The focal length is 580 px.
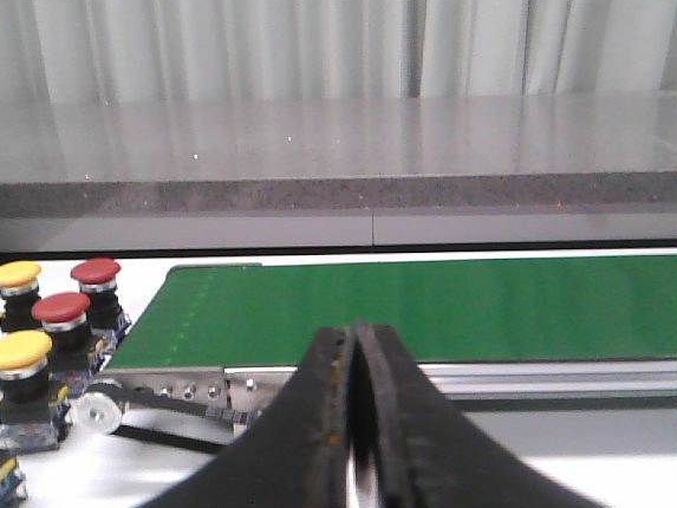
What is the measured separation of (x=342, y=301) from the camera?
42.9 centimetres

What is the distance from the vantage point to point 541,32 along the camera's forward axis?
995 millimetres

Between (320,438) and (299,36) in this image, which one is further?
(299,36)

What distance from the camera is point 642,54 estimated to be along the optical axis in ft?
3.302

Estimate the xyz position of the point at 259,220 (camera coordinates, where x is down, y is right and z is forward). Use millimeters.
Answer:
(-39, -92, 675)

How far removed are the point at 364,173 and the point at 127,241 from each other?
0.292 m

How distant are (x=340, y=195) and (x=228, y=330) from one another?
0.290 meters

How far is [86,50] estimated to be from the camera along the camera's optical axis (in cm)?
104.9

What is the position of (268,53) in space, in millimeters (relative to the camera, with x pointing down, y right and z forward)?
(-361, -126, 1036)

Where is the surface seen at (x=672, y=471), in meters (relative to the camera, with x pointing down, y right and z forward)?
(0.132, 0.202, 0.354)

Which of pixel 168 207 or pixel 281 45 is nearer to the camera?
pixel 168 207

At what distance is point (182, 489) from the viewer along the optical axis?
6.4 centimetres

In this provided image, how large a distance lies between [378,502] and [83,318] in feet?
1.340

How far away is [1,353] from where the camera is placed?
0.368 m

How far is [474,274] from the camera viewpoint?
18.07 inches

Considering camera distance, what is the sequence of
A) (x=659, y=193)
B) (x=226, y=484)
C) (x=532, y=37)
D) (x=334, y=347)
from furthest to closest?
(x=532, y=37), (x=659, y=193), (x=334, y=347), (x=226, y=484)

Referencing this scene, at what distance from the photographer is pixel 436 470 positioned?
2.64 inches

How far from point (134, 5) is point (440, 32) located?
1.761 feet

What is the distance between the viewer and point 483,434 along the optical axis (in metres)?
0.077

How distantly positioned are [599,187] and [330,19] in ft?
1.939

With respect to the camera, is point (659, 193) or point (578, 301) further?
point (659, 193)

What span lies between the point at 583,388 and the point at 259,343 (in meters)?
0.201

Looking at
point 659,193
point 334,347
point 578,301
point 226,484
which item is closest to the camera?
point 226,484
